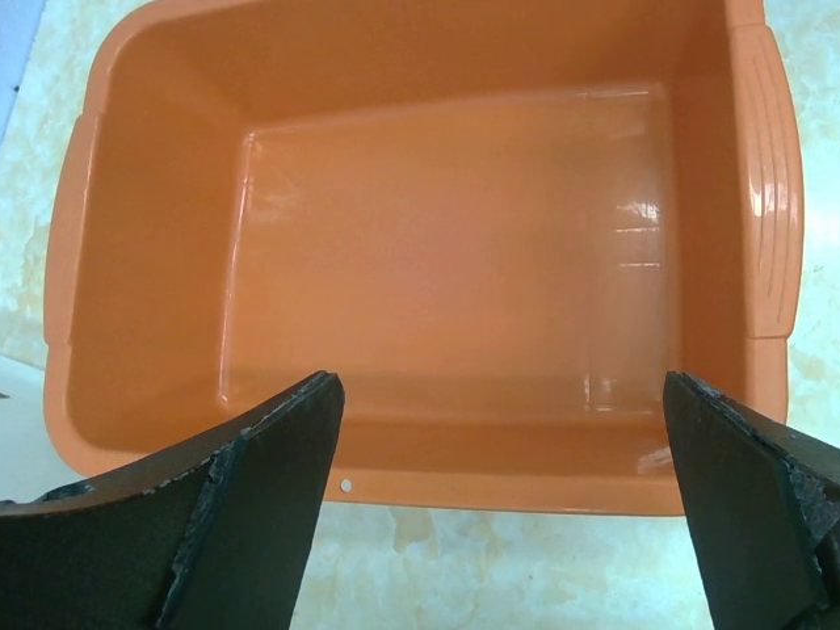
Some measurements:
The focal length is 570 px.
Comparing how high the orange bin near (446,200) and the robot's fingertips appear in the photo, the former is higher.
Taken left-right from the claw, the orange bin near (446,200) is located 4 cm left.
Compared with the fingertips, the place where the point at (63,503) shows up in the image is lower.
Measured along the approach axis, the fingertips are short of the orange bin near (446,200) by 23 cm.
